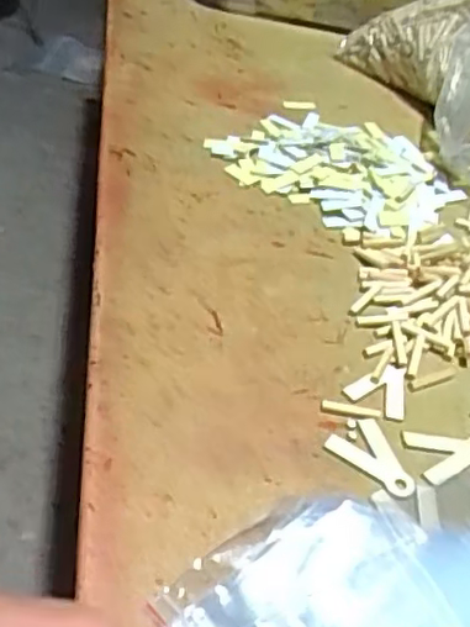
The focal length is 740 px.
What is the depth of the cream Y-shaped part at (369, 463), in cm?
36.0
